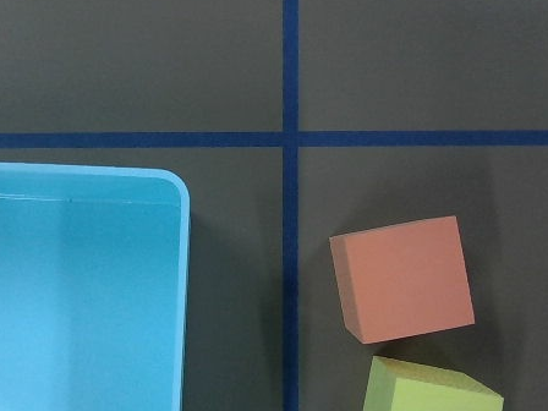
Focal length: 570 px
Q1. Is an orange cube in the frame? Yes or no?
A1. yes

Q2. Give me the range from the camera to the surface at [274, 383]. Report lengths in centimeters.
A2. about 37.1 centimeters

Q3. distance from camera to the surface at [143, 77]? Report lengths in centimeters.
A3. about 37.5 centimeters

